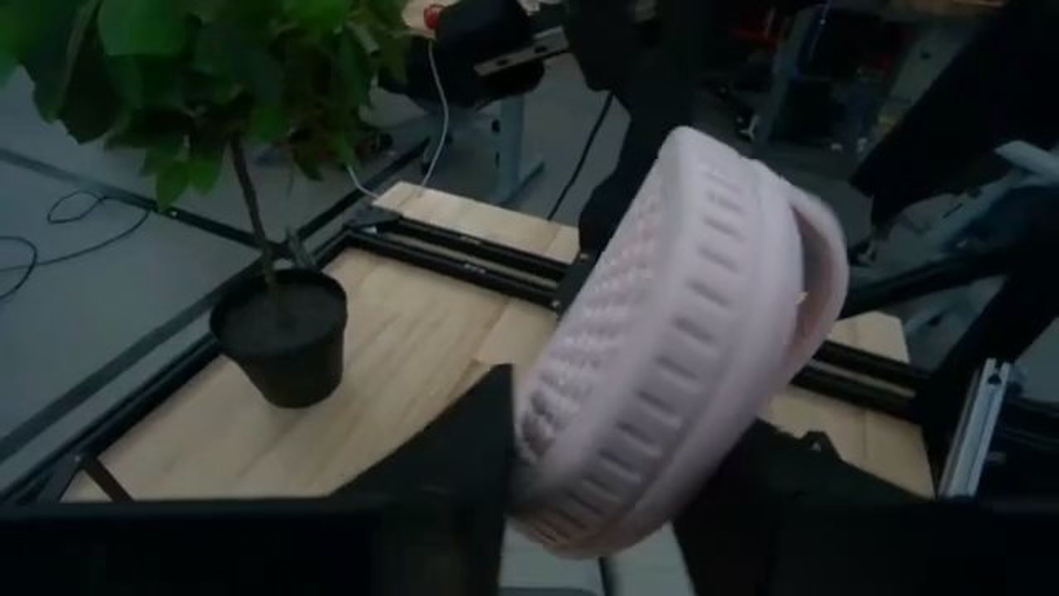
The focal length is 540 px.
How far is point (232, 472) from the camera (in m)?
0.487
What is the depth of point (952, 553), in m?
0.038
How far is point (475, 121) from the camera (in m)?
3.147
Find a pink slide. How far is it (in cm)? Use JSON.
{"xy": [685, 340], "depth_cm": 6.6}
